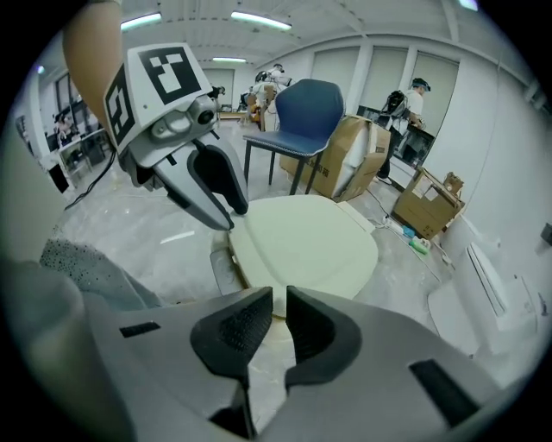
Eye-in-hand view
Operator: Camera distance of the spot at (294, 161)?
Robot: Around 123.5 centimeters
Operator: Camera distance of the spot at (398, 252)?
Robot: Around 79.5 centimeters
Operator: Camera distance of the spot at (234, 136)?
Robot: Around 229.1 centimeters
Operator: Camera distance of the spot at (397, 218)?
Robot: Around 106.8 centimeters
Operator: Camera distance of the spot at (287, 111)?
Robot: Around 74.8 centimeters
